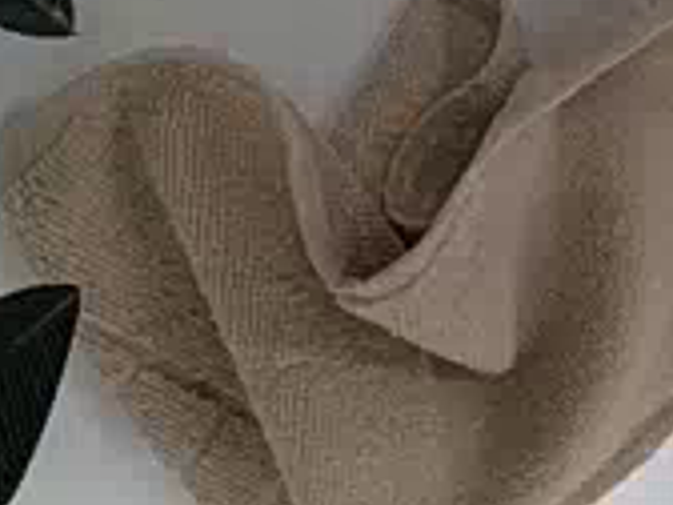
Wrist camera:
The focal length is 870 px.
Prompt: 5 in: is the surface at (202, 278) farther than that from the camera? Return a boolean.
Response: true

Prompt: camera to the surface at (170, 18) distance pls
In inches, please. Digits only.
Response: 9.5

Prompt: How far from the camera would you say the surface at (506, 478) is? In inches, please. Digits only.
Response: 10.3

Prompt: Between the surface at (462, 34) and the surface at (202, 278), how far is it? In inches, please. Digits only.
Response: 4.4

